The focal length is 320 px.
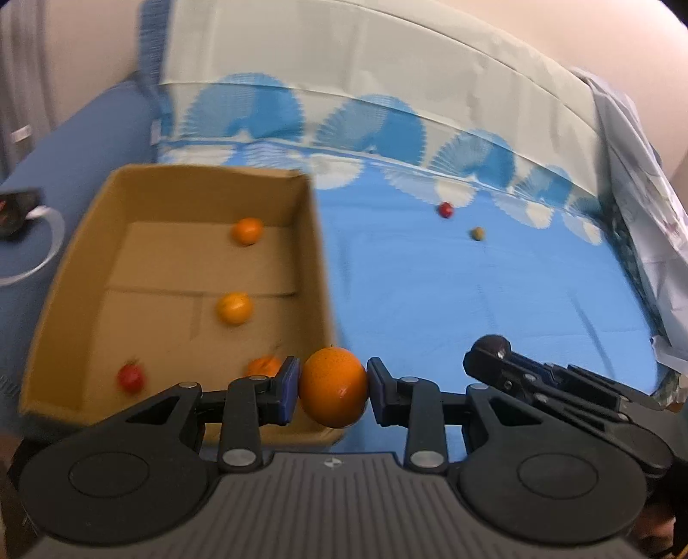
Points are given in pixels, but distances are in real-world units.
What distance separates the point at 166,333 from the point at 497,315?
1.652ft

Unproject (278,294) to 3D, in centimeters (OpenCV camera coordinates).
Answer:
(-7.2, 0.9, 40.4)

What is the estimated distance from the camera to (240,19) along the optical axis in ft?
1.466

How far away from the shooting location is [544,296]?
1.835 feet

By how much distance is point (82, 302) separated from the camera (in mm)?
278

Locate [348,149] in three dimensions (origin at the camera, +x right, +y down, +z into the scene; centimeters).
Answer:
(2.8, -31.2, 67.8)

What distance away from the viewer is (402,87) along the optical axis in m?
0.594

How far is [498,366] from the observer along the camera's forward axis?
0.175m

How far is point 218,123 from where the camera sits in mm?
583

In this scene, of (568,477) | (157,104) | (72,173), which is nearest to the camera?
(568,477)

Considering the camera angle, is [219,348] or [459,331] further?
[459,331]

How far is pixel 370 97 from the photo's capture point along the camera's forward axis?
60.2 centimetres

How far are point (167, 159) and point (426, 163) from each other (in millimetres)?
606

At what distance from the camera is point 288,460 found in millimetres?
60

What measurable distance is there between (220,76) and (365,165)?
374 mm

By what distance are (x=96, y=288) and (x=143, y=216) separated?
5.80 inches

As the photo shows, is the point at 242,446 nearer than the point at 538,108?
Yes

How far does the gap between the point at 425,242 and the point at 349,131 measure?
302mm

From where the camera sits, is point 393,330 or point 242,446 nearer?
point 242,446

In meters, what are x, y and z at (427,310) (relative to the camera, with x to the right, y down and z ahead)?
(0.140, 0.035, 0.475)

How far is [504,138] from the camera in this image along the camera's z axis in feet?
2.263

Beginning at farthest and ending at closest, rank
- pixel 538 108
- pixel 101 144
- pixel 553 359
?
pixel 538 108 → pixel 553 359 → pixel 101 144

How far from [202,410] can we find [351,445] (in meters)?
0.282
